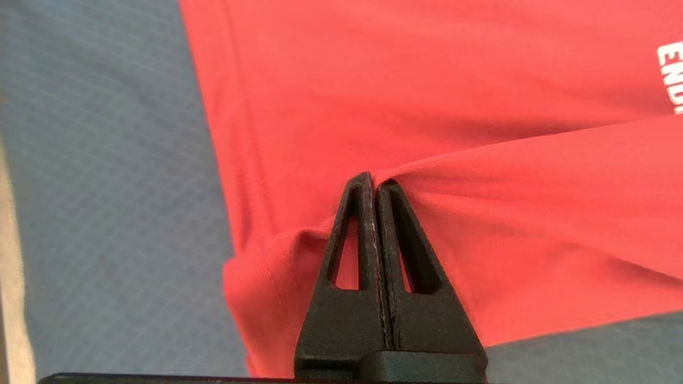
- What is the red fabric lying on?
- The red fabric is lying on a blue-grey surface with a faint textured pattern.
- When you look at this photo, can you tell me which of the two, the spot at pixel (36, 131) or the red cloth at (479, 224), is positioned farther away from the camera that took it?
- the spot at pixel (36, 131)
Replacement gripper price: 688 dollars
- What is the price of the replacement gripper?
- 688 dollars
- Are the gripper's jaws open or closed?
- The gripper is closed, with its two fingertips together.
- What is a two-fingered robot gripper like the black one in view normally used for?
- It is used for grasping and moving objects.
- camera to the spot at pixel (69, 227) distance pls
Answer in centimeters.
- 18.5 centimeters
